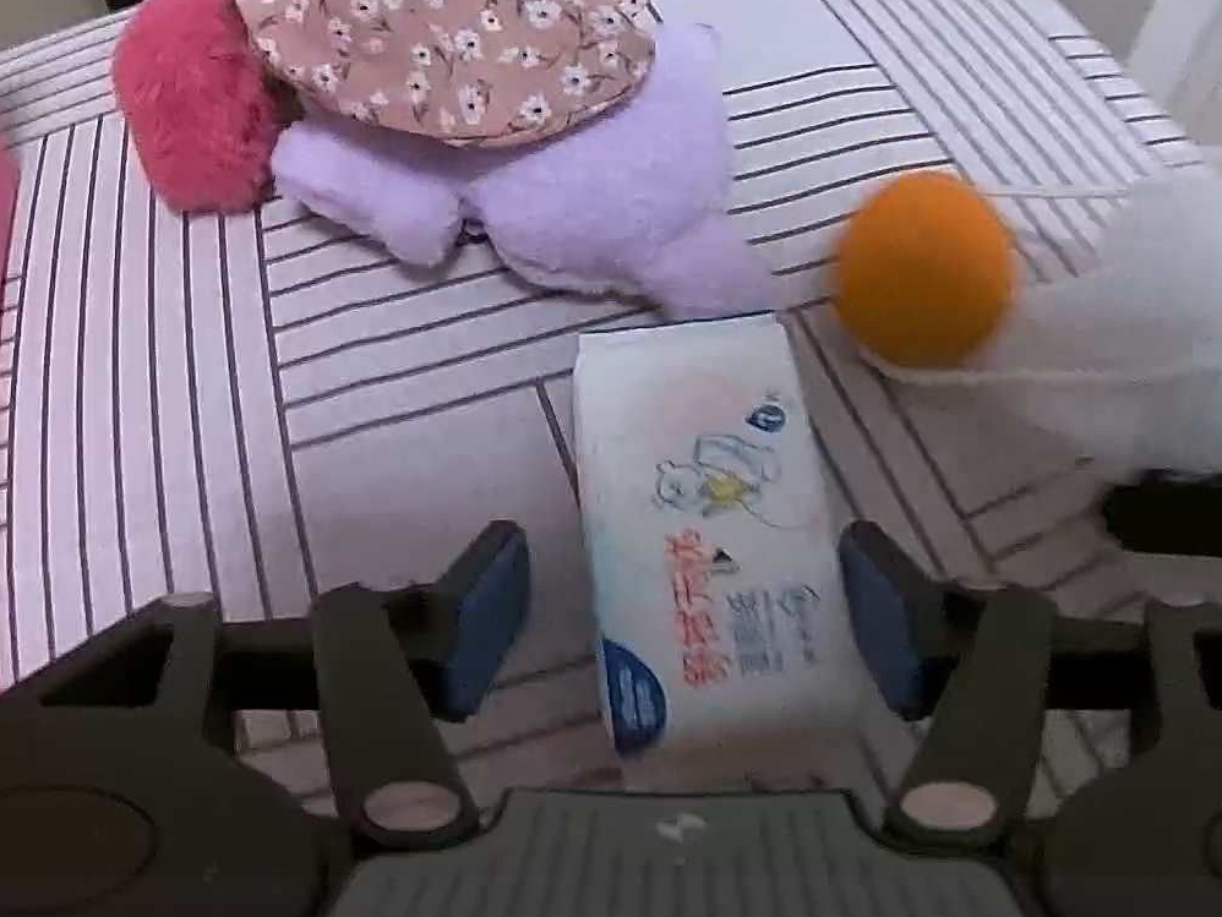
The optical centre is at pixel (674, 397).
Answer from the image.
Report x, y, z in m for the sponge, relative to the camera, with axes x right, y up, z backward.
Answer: (0.090, 0.004, -0.146)
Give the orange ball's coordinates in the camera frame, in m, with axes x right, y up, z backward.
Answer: (0.050, 0.011, -0.174)
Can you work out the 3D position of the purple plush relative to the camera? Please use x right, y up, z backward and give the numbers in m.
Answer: (-0.017, 0.024, -0.185)
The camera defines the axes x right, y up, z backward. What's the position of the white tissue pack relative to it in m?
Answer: (0.005, -0.026, -0.154)
